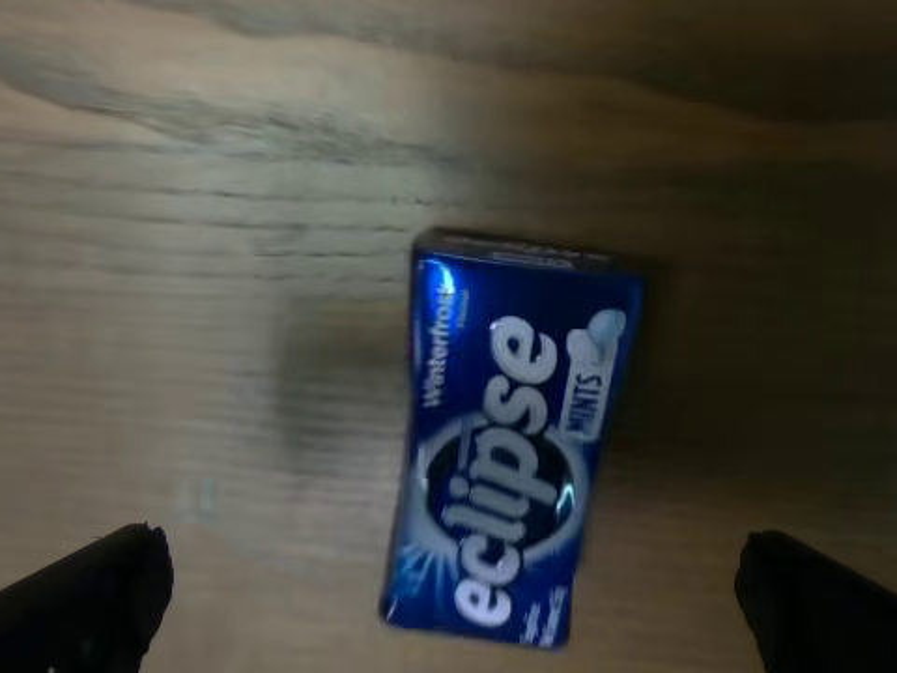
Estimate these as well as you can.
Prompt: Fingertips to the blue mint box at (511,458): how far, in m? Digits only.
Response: 0.015

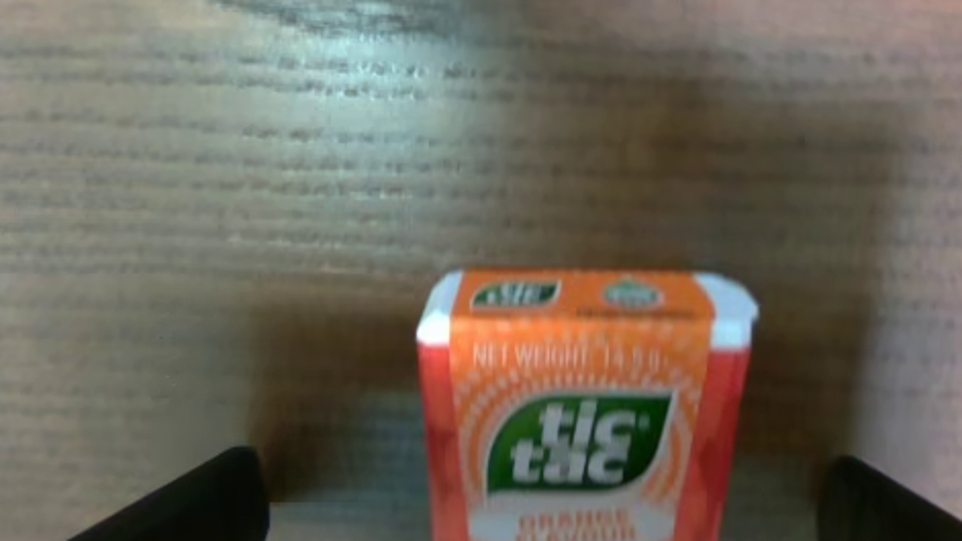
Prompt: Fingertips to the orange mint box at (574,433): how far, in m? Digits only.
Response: 0.024

